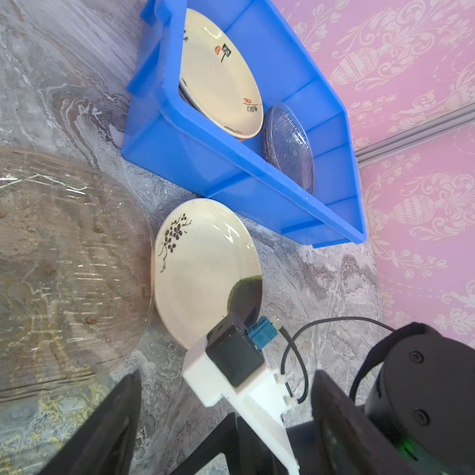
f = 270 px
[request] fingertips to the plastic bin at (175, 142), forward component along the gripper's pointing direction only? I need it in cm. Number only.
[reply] 16.3
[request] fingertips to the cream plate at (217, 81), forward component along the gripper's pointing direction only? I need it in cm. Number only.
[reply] 31.9
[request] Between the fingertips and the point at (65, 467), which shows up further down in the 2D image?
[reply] the point at (65, 467)
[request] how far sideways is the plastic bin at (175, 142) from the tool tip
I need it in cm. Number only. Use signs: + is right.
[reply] -3.9
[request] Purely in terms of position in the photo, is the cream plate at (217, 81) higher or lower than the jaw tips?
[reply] higher
